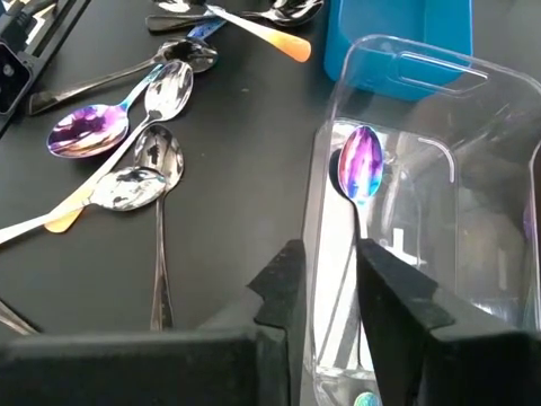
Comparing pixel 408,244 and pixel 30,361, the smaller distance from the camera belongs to pixel 30,361.
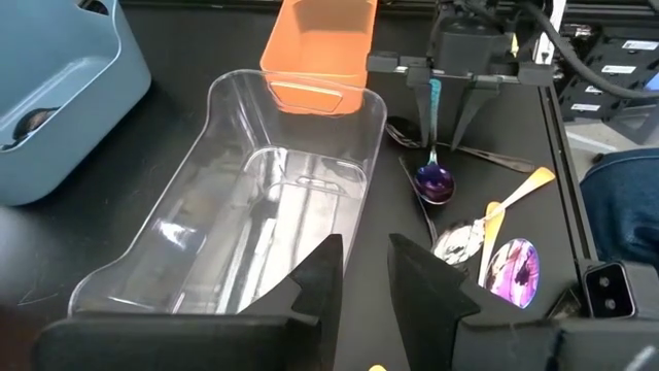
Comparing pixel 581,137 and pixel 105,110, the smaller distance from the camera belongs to pixel 105,110.
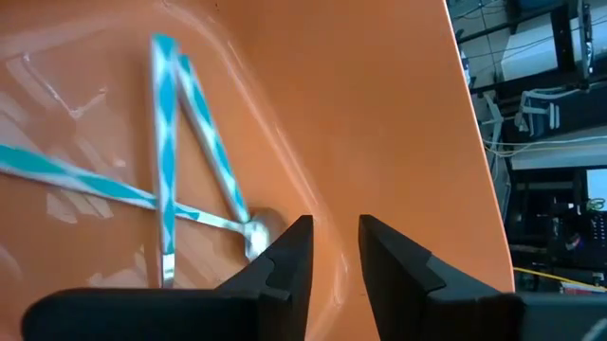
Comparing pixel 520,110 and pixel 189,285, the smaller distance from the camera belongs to pixel 189,285.
